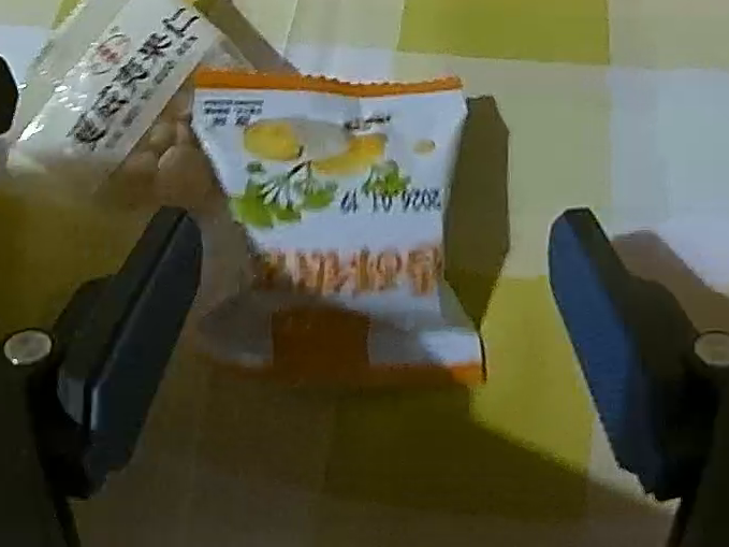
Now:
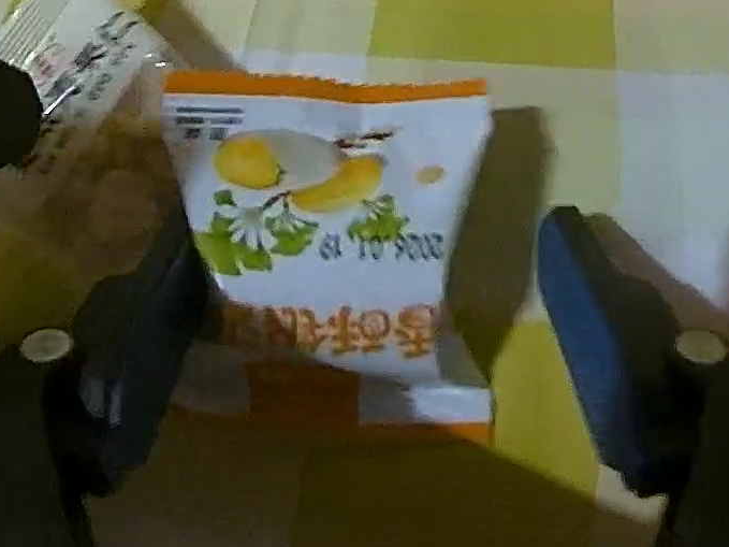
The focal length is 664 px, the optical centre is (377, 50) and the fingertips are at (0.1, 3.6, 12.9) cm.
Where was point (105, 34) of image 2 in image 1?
[170, 27]
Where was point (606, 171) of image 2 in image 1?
[598, 154]
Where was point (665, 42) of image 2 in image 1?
[653, 43]
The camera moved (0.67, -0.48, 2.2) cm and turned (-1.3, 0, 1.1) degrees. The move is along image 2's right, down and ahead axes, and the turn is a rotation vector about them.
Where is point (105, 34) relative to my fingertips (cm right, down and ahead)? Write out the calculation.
Same point in image 1: (170, 27)
Lens distortion: too large to triangulate
Depth: about 13.4 cm
Right of the camera: about -5.8 cm
Down from the camera: about -0.3 cm
From the fingertips = (right, down, depth) - fingertips = (-5.8, -0.3, 13.4) - (0.1, 3.6, 12.9) = (-5.9, -3.9, 0.5) cm
Is that point where the fingertips would close? no
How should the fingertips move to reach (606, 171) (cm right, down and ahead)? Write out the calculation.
Same point in image 1: (598, 154)
Lens distortion: small
With the camera's turn undone = (598, 154) rotated by (1.3, 0, -1.1) degrees = (599, 134)
Shift in y = 134 - 171 = -37 px
Pixels from centre = 134 - 50 = 84 px
Depth = (focal length * move down - pixels from centre * move ahead) / shift = (664 * (-0.48) - 84 * 2.2) / (-37) = (-318.72 - 184.8) / (-37) = -503.52 / (-37) = 13.6 cm
Right of the camera: about 5.0 cm
Down from the camera: about 2.6 cm
From the fingertips = (right, down, depth) - fingertips = (5.0, 2.6, 13.6) - (0.1, 3.6, 12.9) = (4.9, -1.0, 0.7) cm
Is that point where the fingertips would close? maybe
